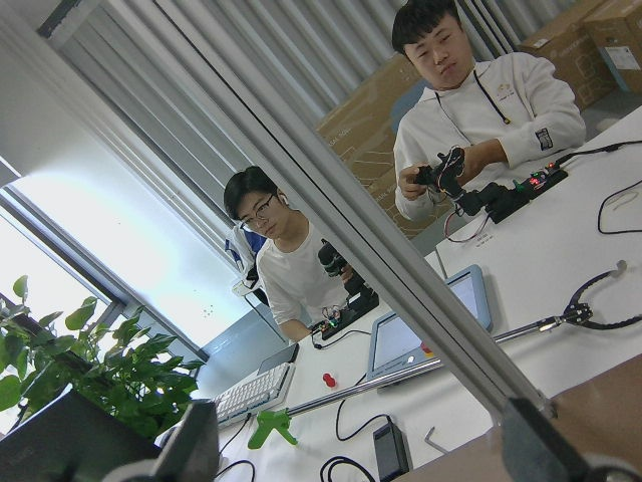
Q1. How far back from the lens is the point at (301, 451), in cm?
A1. It's roughly 101.0 centimetres from the lens.

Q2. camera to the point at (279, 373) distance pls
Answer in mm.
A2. 1286 millimetres from the camera.

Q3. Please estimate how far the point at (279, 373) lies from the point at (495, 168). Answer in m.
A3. Best guess: 0.850 metres.

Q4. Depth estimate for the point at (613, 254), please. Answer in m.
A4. Maybe 0.808 metres.

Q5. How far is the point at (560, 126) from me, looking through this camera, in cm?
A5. I'd say 128.8 centimetres.

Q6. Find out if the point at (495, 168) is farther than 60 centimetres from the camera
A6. yes

